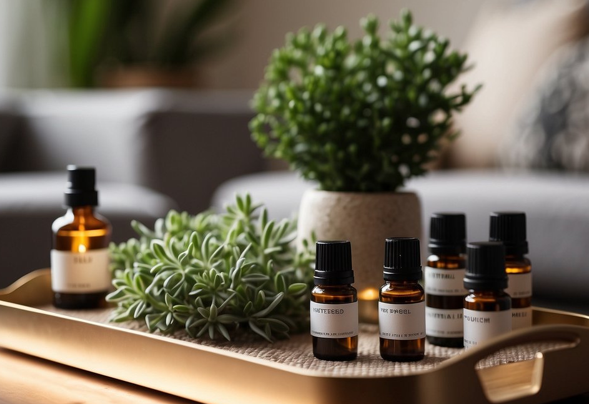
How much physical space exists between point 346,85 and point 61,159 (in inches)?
58.5

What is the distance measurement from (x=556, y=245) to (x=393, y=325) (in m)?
0.86

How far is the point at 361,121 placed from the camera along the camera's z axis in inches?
33.2

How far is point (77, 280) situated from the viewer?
0.85 m

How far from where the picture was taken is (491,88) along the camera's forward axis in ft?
6.88

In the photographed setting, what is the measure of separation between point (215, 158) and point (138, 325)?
1463mm

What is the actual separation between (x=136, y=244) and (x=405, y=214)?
28 cm

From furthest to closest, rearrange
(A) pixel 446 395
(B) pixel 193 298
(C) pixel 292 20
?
(C) pixel 292 20 > (B) pixel 193 298 > (A) pixel 446 395

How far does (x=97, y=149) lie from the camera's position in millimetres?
2077

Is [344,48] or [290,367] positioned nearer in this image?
[290,367]

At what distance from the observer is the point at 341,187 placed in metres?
0.87

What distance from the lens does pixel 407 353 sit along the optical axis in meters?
0.66

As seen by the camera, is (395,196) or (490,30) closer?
(395,196)

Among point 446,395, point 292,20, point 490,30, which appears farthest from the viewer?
point 292,20

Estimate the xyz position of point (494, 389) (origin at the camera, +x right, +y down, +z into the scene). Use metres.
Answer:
(0.15, 0.14, 0.62)

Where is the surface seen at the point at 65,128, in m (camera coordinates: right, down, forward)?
(-0.60, -0.19, 2.14)

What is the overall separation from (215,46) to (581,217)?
2026 mm

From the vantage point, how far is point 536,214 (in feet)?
4.75

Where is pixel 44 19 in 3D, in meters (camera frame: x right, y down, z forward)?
(-0.96, -0.70, 3.14)

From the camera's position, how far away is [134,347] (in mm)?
684

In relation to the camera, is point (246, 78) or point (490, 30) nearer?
point (490, 30)

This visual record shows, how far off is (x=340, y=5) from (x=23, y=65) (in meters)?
1.26

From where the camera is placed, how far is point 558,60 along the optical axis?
1.94 meters
